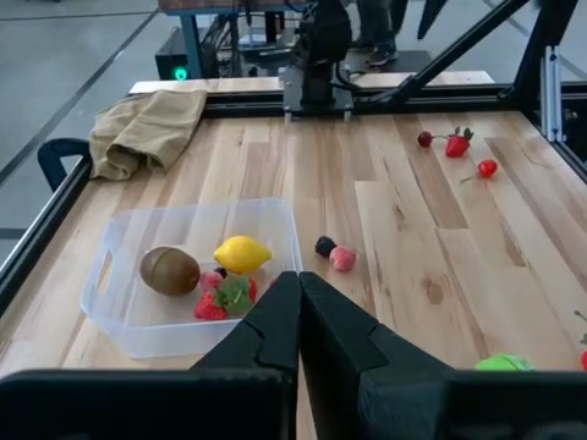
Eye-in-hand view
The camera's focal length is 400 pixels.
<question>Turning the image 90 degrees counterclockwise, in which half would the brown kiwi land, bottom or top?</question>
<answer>Bottom</answer>
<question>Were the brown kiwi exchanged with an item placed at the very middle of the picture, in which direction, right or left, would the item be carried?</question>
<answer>Left</answer>
